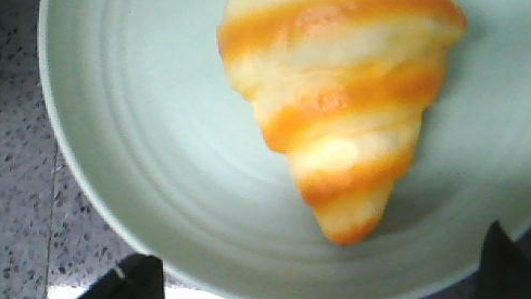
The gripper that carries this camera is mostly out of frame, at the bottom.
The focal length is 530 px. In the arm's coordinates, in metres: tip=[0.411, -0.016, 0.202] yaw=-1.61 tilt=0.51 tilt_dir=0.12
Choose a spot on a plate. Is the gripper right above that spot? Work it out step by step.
Plate: at (162, 145)
Going straight down, the gripper lands at: (337, 263)
Error right in the picture ≈ -0.067 m
Error up in the picture ≈ 0.044 m
Picture right, in the arm's axes = (cos(yaw), sin(yaw)) = (cos(-1.61), sin(-1.61)) = (-0.039, -0.999)
Picture up, in the arm's axes = (-sin(yaw), cos(yaw)) = (0.999, -0.039)
Move = error right × picture right + error up × picture up = -0.067 × (-0.039, -0.999) + 0.044 × (0.999, -0.039) = (0.047, 0.065) m
New position = tip + move = (0.411, -0.016) + (0.047, 0.065) = (0.458, 0.049) m
Distance to move = √(0.047² + 0.065²) = 0.080 m
Lined up (within 0.02 m)? 0.080 ≥ 0.02, so no
